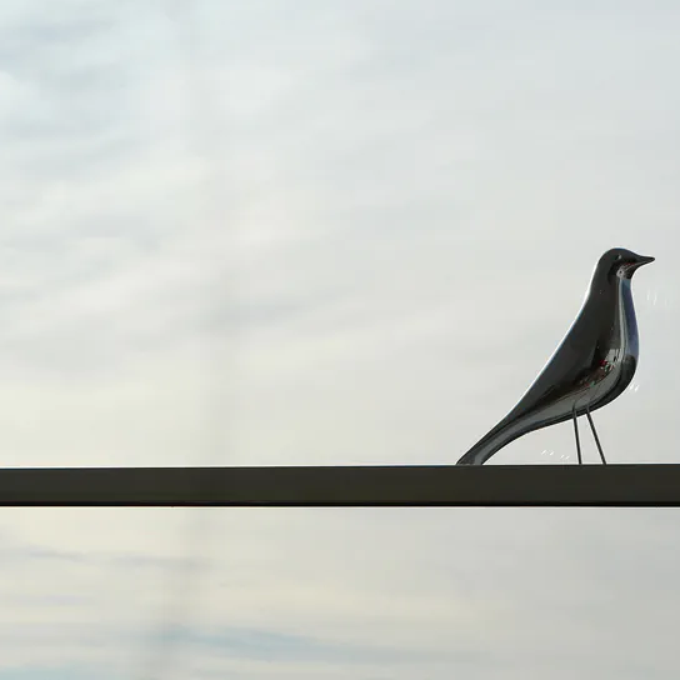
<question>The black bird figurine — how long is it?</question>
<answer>~0.34 meters</answer>
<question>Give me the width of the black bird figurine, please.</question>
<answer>~0.10 meters</answer>
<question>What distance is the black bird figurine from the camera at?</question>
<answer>~2.19 meters</answer>
